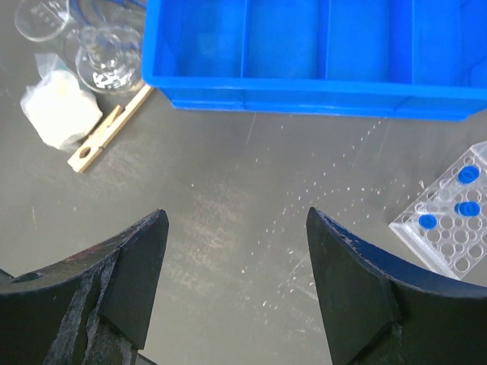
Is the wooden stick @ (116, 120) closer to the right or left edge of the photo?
left

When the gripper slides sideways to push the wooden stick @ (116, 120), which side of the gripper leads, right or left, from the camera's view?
left

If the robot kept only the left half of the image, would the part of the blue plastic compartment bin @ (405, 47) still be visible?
no

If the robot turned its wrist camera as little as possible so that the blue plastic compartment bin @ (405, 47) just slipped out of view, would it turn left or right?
left

